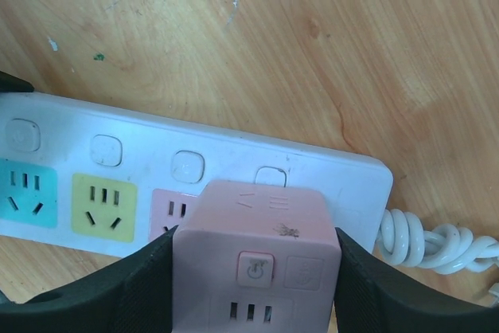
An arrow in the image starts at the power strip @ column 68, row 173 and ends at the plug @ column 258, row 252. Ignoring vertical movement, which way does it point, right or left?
right
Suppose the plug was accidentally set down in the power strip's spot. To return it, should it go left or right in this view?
right
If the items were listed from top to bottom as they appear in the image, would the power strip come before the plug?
yes
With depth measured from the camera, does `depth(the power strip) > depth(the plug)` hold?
yes
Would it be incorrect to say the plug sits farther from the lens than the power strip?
yes
